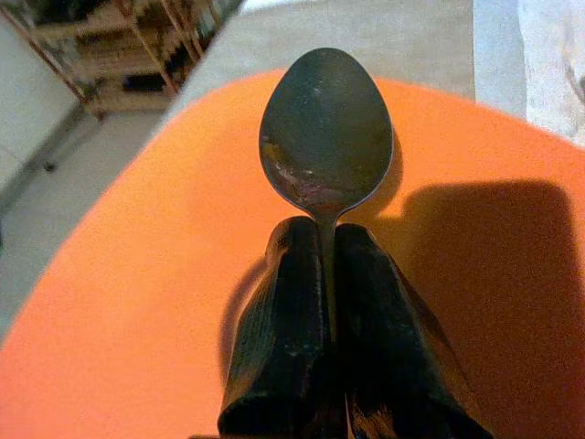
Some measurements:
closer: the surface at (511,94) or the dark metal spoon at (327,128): dark metal spoon at (327,128)
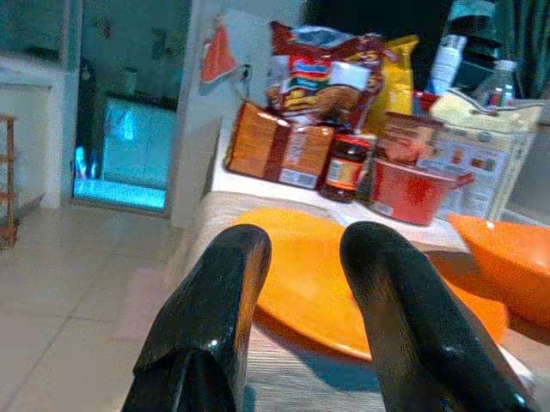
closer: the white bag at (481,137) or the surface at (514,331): surface at (514,331)
